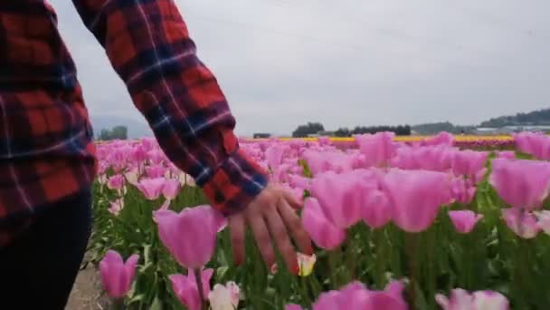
Camera-to-shirt cuff range in m? Reply in plain English.
Roughly 1.42m.
Say the depth of the point at column 118, row 60. Report lengths in m. Reply in plain English.
1.53m.
Would the point at column 152, row 19 be more than 2.6m from the camera in this shot?
No
